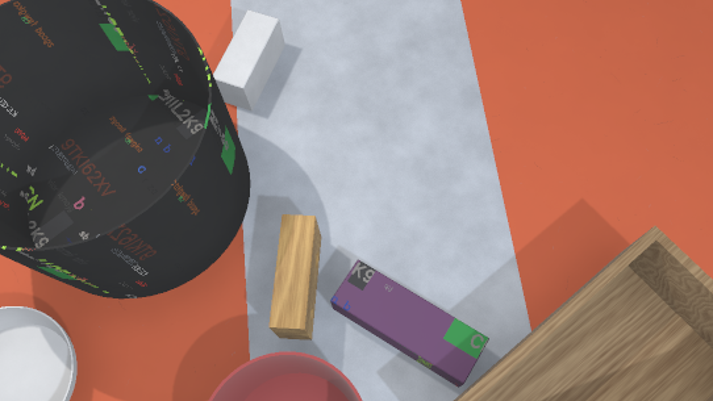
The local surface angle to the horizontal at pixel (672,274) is 90 deg.
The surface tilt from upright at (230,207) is 2 deg.
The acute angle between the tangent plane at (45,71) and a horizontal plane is 89 deg.
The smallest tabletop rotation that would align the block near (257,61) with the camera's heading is 26 deg.
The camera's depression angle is 66 deg.
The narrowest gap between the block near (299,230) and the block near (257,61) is 14 centimetres.
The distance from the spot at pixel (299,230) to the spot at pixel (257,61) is 18 centimetres.
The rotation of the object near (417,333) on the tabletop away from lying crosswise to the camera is 33 deg.
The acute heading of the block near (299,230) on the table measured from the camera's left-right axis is 86 deg.
